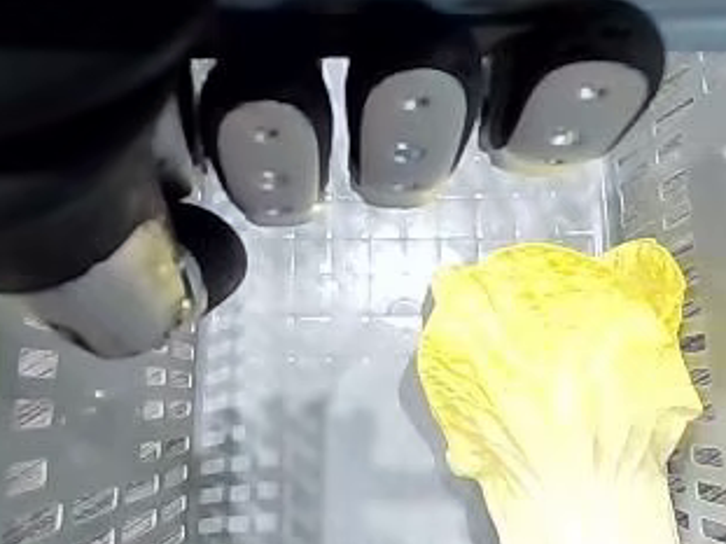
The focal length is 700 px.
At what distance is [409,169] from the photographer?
99 mm

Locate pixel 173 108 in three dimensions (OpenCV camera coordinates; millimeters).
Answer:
(-20, -17, 72)

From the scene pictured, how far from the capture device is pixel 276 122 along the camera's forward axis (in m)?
0.083

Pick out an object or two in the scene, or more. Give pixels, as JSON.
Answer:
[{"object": "yellow cabbage", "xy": [563, 437]}]

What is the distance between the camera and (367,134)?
90mm

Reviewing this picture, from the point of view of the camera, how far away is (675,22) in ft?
0.290

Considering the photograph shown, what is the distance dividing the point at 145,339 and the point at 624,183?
0.283m

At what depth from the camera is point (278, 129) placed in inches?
3.32

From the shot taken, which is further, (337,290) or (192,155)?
(337,290)

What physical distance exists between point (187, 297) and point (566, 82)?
0.183ft

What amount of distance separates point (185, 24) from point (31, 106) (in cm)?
1.5

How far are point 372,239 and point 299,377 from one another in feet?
0.250

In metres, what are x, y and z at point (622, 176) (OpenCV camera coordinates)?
(0.115, -0.044, 0.335)

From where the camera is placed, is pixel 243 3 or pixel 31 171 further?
pixel 243 3

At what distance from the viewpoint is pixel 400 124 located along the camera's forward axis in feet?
0.290

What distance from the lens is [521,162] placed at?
0.337 feet

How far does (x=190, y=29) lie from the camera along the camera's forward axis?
57 mm

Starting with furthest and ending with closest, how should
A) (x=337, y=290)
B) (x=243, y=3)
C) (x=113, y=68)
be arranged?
(x=337, y=290), (x=243, y=3), (x=113, y=68)
